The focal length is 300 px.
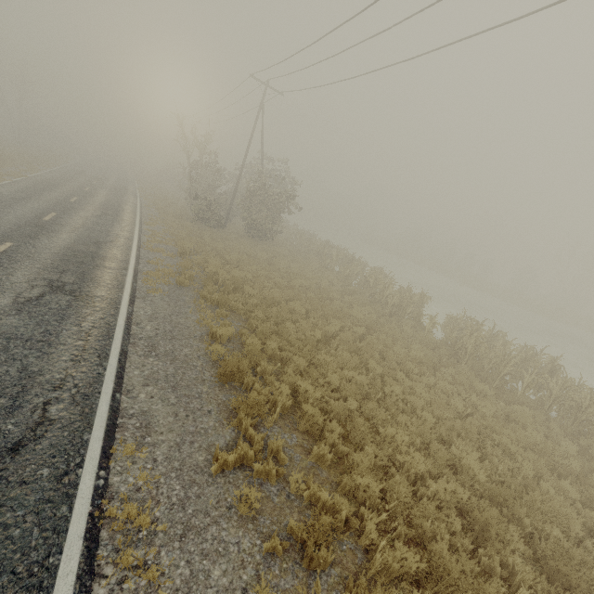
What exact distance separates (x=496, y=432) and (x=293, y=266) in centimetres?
1442

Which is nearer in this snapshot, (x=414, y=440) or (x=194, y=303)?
(x=414, y=440)

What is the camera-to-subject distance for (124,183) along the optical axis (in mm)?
34188

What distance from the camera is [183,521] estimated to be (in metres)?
4.09

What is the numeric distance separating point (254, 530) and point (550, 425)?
1030 cm

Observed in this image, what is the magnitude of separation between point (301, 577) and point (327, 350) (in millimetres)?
6981

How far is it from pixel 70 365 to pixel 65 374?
0.30 meters

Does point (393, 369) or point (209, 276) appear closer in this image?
point (393, 369)

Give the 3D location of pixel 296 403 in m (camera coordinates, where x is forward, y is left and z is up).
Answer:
(7.44, 0.01, -2.66)

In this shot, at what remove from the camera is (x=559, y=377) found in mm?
11203

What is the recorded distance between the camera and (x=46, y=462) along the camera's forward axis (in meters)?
4.08

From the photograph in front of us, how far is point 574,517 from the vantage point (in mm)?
5852

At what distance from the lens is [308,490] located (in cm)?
497

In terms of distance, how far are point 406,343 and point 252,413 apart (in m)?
8.99

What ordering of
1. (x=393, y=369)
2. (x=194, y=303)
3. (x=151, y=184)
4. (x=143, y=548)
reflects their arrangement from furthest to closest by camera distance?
(x=151, y=184), (x=194, y=303), (x=393, y=369), (x=143, y=548)

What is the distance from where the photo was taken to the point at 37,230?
11.9m

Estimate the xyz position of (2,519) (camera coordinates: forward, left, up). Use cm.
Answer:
(338, 335, -253)

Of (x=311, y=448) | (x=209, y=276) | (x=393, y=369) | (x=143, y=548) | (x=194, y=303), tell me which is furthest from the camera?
(x=209, y=276)

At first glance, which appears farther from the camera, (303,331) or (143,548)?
(303,331)

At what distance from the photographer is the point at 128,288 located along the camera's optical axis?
32.2 ft
